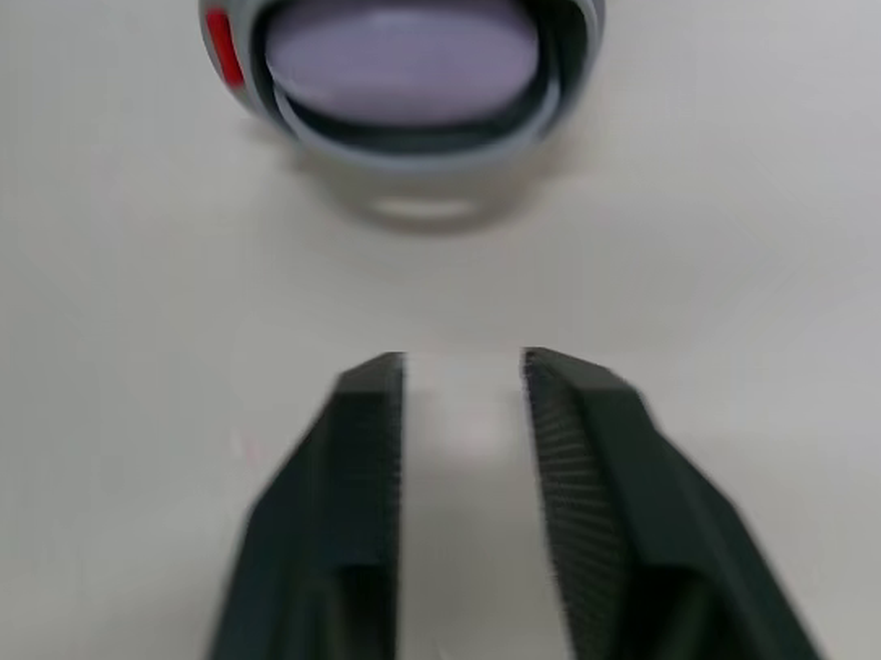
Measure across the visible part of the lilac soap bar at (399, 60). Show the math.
Actual span ~ 4.5 cm
Opposite edges: (266, 62), (537, 59)
Span in the image = sqrt((537 - 266)**2 + (62 - 59)**2) = 271 px
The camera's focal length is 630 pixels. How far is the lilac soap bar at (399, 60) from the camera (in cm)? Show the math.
Distance from the camera = focal length * actual span / span in the image = 630 * 4.5 / 271 = 10.5 cm
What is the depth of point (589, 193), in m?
0.135
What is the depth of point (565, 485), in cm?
7.5
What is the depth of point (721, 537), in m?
0.063
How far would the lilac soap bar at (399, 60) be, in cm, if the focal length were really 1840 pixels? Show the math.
Distance from the camera = focal length * actual span / span in the image = 1840 * 4.5 / 271 = 30.6 cm
